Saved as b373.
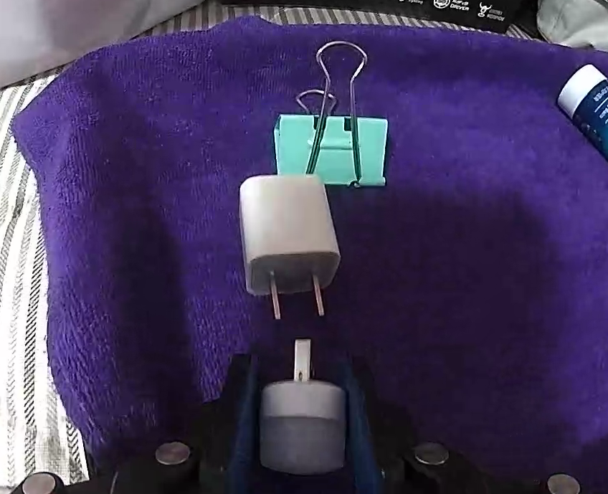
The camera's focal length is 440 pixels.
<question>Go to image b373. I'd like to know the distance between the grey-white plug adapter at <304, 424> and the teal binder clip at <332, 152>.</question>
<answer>9.7 cm</answer>
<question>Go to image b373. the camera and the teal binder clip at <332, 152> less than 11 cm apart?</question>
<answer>No</answer>
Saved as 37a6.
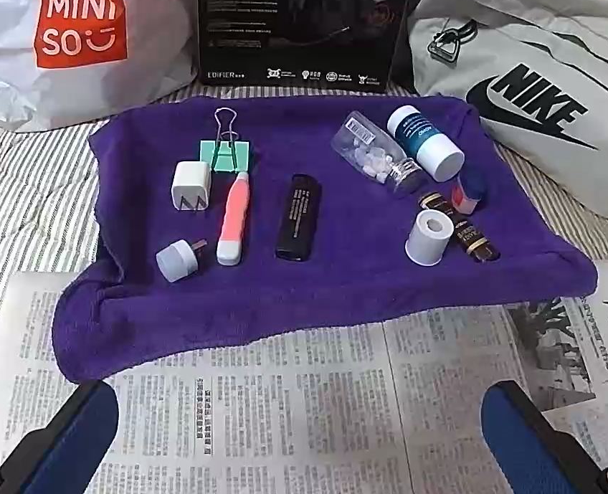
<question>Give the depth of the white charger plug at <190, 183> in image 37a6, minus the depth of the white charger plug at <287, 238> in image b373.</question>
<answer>19.1 cm</answer>
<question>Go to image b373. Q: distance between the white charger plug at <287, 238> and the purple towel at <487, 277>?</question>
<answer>8.0 cm</answer>
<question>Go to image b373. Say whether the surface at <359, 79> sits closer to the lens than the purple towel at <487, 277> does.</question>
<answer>No</answer>
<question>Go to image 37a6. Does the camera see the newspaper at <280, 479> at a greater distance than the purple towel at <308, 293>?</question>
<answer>No</answer>
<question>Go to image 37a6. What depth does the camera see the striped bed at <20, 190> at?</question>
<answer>33.5 cm</answer>
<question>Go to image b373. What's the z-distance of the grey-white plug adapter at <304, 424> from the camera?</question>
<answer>9.8 cm</answer>
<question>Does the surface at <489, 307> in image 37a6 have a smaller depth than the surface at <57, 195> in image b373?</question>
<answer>No</answer>
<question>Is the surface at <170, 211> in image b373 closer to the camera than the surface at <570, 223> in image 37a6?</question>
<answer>Yes</answer>
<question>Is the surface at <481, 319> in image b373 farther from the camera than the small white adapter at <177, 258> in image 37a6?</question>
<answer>No</answer>
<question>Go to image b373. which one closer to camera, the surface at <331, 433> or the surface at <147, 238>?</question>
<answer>The surface at <331, 433></answer>
